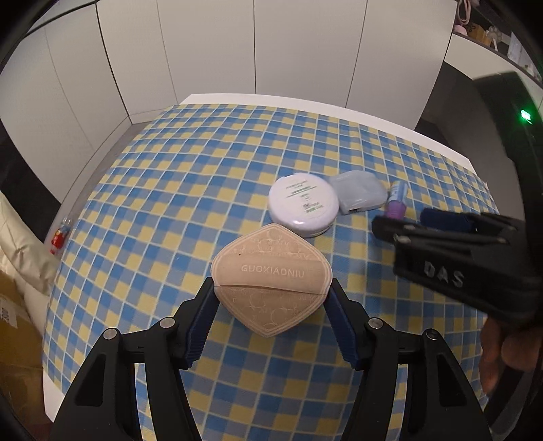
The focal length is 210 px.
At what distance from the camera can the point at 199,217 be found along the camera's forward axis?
16.6 cm

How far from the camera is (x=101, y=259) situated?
0.469 ft

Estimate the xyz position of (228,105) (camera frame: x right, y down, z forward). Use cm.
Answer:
(-6.1, -18.2, 26.3)

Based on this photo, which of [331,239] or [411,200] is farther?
[411,200]

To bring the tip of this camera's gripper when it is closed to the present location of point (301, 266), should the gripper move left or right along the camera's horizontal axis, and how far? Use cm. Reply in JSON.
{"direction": "right", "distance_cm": 1.8}

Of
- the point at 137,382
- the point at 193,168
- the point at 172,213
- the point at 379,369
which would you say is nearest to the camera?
the point at 379,369

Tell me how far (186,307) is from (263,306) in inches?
1.51

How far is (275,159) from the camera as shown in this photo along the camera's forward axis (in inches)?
7.92

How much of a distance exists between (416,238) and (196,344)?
0.397 feet

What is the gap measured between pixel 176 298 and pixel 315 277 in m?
0.10

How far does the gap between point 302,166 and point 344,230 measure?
0.08 meters

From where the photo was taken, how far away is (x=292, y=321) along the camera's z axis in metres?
0.10

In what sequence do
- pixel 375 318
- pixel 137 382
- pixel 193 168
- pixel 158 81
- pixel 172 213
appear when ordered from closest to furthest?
pixel 375 318
pixel 137 382
pixel 172 213
pixel 193 168
pixel 158 81

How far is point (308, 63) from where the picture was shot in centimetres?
72.0

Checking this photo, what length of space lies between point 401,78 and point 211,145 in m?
1.04

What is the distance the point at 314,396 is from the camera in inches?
3.97

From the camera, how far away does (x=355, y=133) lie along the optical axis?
0.763 ft

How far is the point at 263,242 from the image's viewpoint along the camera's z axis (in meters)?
0.12

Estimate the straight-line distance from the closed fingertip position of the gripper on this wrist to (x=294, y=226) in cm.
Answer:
4.5

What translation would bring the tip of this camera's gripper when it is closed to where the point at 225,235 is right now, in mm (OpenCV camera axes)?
(-34, -30, 28)

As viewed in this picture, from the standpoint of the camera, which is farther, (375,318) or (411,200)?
(411,200)

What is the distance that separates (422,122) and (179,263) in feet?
6.14

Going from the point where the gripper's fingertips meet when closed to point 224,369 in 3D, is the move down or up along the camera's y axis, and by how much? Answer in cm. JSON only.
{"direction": "down", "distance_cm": 5.6}

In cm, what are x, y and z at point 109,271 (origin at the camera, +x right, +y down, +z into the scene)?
(-13.9, 3.7, 13.8)

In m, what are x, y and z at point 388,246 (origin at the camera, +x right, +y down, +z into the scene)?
(0.100, 0.014, 0.155)

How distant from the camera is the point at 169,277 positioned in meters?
0.14

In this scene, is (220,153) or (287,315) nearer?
(287,315)
